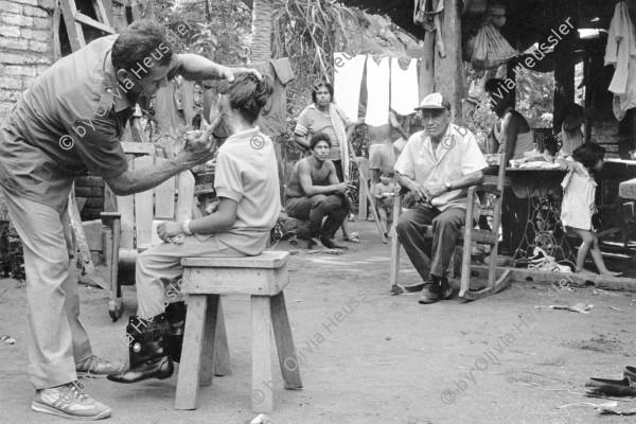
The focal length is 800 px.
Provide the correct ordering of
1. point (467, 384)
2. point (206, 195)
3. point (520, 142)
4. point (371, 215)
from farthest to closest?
point (371, 215) > point (520, 142) > point (206, 195) > point (467, 384)

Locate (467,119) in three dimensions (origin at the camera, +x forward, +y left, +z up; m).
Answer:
(10.59, -2.00, 1.24)

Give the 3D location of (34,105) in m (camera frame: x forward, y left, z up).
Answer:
(3.83, 1.37, 0.51)

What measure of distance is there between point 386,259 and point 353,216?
5771mm

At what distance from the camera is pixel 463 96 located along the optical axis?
27.6 ft

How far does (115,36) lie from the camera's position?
399 cm

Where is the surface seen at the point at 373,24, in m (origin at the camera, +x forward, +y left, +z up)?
(18.98, -1.33, 4.47)

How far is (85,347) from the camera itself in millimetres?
4414

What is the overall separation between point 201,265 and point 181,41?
1221 cm

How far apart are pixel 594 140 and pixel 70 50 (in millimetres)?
8342

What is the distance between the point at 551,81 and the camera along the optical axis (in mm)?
19641

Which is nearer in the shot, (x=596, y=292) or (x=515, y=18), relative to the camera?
(x=596, y=292)

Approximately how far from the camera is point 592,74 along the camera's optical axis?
42.5 feet

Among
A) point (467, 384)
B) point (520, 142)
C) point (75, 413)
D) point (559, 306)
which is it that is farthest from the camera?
point (520, 142)

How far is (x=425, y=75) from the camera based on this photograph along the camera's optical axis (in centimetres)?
873

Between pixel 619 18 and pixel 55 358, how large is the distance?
7.47m

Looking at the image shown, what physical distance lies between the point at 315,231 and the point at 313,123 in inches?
56.8

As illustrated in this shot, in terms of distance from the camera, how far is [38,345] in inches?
147

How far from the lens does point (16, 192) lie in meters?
3.82

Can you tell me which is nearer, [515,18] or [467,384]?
[467,384]

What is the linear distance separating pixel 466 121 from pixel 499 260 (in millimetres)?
2399

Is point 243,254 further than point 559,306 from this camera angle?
No

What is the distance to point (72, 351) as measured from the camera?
13.0 ft
